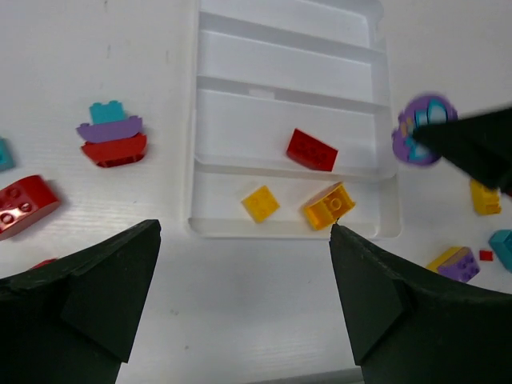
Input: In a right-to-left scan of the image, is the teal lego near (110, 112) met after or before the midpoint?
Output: after
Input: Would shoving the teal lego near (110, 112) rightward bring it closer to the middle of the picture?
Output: yes
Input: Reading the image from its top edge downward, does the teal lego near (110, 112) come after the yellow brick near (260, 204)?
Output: no
